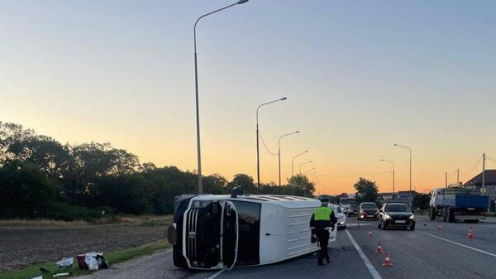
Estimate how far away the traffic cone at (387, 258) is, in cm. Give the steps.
Opposite edges: (386, 252), (386, 266)
Physical size ≈ 36.0 cm
Apparent size = 266 − 252 = 14 px
Focal length ≈ 560 px
Depth = focal length × physical size ÷ apparent size = 560 × 36.0 ÷ 14 = 1440.0 cm
